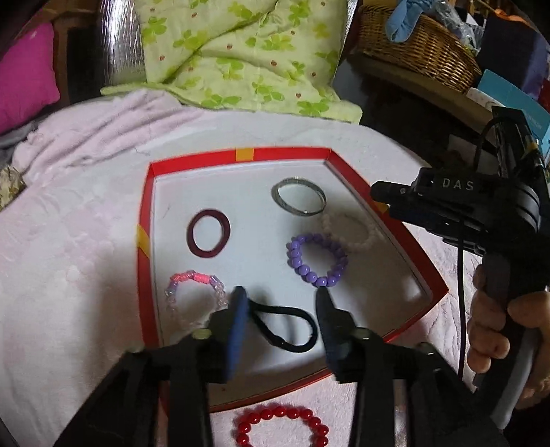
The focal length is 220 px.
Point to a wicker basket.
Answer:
(417, 50)

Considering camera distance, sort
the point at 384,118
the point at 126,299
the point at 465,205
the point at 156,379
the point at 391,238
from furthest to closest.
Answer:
the point at 384,118 → the point at 391,238 → the point at 126,299 → the point at 465,205 → the point at 156,379

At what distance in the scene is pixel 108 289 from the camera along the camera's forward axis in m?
0.149

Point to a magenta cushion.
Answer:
(20, 82)

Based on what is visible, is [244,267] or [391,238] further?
[391,238]

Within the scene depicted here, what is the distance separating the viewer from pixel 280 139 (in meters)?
0.402

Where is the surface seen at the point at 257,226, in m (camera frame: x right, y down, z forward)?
(-0.017, 0.003, 0.220)

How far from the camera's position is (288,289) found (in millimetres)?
177

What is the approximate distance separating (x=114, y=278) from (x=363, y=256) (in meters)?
0.246

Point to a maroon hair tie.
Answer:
(208, 234)

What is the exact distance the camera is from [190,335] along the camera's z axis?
0.075m

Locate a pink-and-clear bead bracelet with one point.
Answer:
(195, 291)

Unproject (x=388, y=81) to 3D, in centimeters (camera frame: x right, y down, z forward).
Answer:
(40.5, -52.4, 60.5)

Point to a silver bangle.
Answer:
[299, 201]

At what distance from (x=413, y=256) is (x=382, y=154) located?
334 millimetres

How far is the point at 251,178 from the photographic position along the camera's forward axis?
0.273 metres

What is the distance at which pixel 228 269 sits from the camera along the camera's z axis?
0.594 feet

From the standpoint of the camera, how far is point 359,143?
48.2 cm

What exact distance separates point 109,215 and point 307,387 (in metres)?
0.266

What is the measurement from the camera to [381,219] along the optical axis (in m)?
0.253

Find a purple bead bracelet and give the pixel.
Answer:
(317, 259)

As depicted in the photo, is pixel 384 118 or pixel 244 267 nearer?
pixel 244 267

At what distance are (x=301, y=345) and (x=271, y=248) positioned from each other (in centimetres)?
9.2
